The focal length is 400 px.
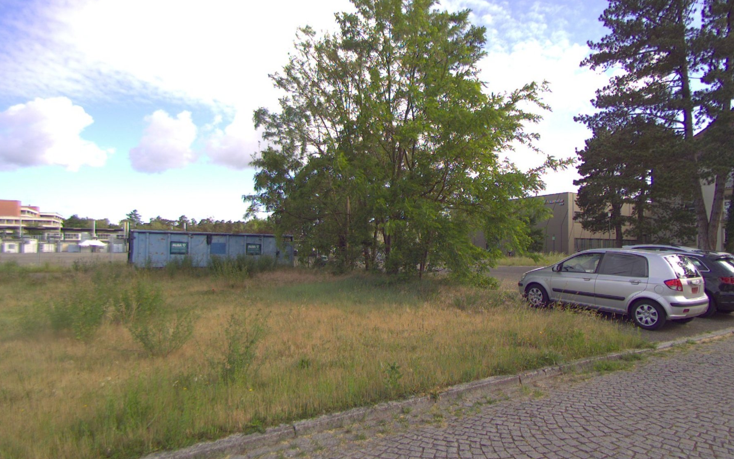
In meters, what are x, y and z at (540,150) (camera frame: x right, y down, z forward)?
(5.20, -2.29, 12.03)

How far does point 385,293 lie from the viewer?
10.2m

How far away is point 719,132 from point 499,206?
63.4ft

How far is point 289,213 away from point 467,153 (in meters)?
7.15

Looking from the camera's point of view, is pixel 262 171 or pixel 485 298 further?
pixel 262 171

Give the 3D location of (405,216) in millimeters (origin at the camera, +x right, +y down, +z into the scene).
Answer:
(1138, -359, 11949)

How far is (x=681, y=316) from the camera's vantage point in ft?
27.2

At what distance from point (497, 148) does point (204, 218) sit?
13.1 m

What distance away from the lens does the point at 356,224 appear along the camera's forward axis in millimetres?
13159

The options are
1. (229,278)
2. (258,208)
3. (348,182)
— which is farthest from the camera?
(258,208)

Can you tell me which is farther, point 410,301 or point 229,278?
point 229,278

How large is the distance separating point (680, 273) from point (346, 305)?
21.9ft

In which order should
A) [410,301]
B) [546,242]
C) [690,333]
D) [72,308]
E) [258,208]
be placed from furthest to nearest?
[546,242], [258,208], [410,301], [690,333], [72,308]

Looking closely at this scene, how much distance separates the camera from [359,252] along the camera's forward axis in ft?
50.3

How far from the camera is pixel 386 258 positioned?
11846 millimetres

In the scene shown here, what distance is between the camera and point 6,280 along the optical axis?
12592mm

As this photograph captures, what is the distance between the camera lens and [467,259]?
11.5 metres

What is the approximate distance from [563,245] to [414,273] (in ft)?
193

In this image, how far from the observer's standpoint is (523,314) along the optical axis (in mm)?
7312

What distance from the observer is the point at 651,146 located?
20.8 meters

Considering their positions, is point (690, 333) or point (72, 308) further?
point (690, 333)

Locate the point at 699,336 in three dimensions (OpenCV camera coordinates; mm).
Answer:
(5863, 1819, 6927)

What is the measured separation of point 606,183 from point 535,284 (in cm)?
1968
